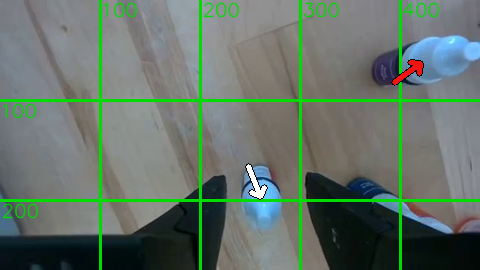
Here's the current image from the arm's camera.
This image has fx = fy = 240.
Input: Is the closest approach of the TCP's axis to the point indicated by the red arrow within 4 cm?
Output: no
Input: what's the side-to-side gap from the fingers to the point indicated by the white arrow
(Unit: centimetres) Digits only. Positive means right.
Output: -0.3
